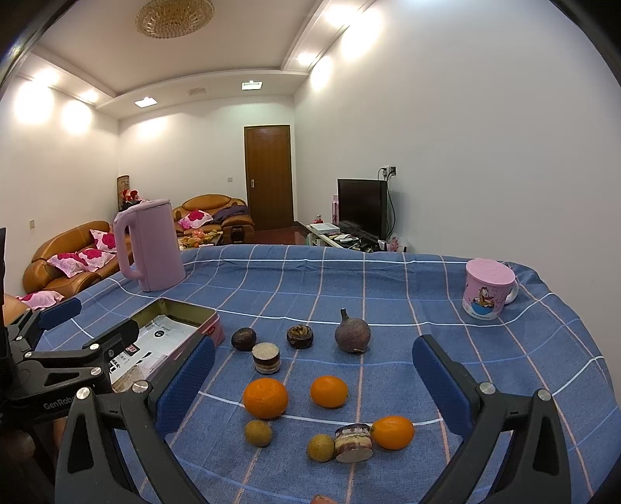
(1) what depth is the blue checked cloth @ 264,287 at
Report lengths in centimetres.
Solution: 50.5
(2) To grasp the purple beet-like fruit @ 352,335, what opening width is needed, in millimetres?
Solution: 47
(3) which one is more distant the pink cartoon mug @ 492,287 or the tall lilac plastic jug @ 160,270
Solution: tall lilac plastic jug
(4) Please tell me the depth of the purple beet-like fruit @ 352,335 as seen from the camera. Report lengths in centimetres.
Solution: 29.6
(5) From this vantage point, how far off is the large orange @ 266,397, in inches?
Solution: 8.1
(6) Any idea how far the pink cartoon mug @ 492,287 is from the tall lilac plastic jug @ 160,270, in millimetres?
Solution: 701
